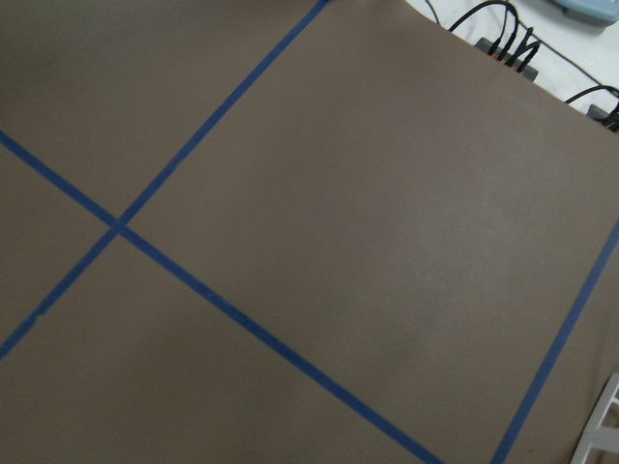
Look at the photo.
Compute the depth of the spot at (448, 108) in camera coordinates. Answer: 48.2 centimeters.
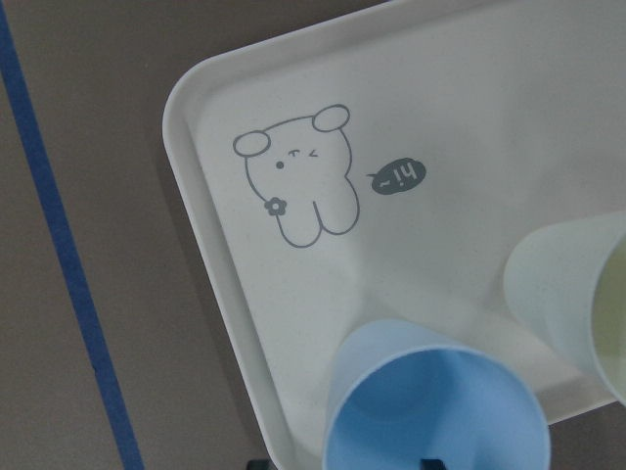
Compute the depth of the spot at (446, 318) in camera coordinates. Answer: 23.5 centimeters.
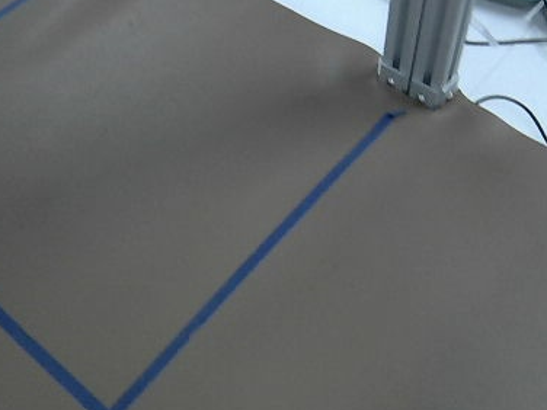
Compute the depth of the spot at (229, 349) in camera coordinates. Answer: 48.7 centimeters.
